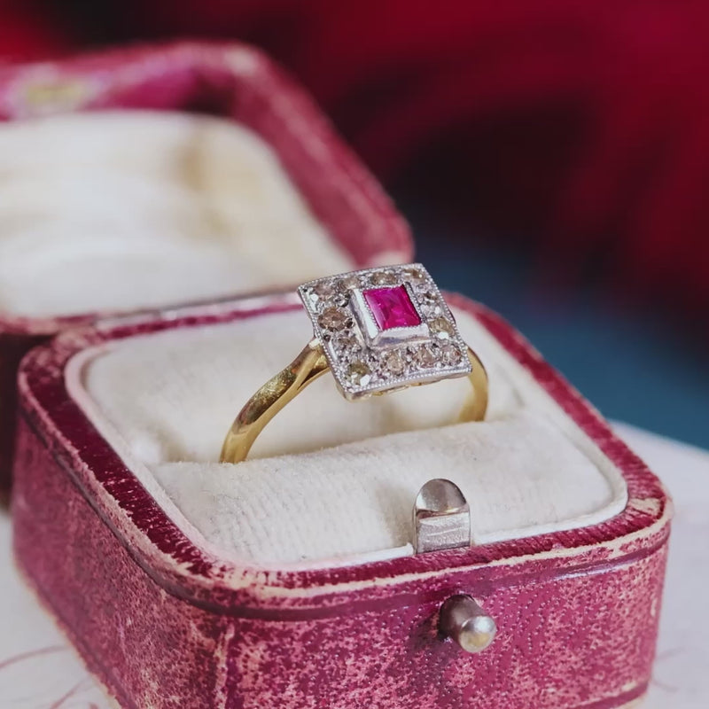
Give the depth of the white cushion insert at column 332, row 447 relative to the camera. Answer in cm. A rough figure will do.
15
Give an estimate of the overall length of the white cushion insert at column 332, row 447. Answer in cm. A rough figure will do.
4
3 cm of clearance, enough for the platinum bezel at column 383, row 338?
Yes
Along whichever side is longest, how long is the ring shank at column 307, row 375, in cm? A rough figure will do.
2
